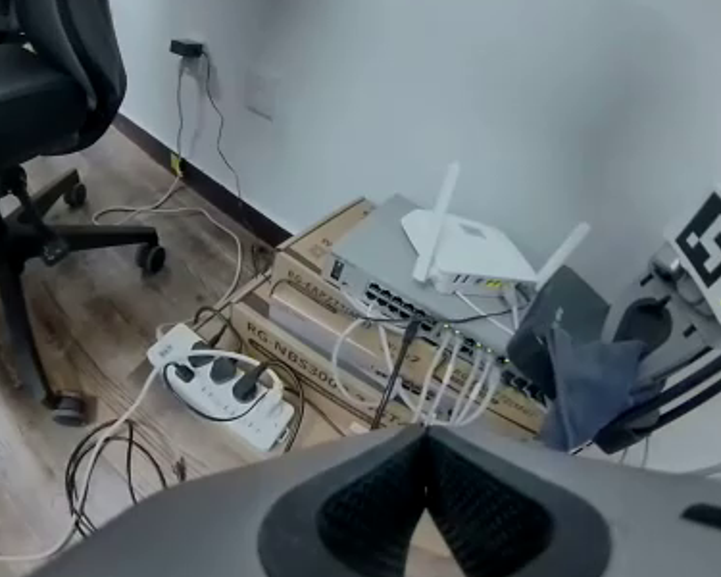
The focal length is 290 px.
The distance between the camera and point (570, 260) comes out to 16.3 in.
The z-distance from the camera to point (508, 304) is 12.8 in.
The camera sees point (621, 104) at a depth of 10.0 in.
Going straight from point (570, 260) to point (575, 476) covers 18.8 in.
When point (293, 35) and point (646, 222) are compared by distance to the camera, the closer is point (646, 222).
Looking through the camera, point (575, 476) is about 2.2 in away.
The camera sees point (360, 281) at a depth of 12.4 in.
